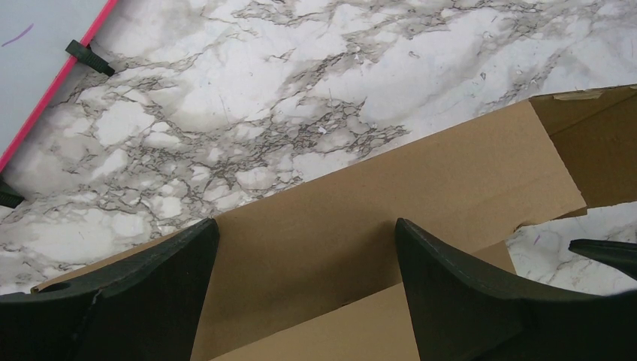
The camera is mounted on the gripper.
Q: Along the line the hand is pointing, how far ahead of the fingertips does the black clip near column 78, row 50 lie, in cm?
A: Around 20.1 centimetres.
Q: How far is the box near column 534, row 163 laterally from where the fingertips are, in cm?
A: Right: 11.1 centimetres.
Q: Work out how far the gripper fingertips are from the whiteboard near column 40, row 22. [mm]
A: Around 308 millimetres.
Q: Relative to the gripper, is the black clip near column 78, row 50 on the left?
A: Yes.
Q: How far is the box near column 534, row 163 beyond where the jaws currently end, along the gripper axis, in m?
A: Around 0.026 metres.
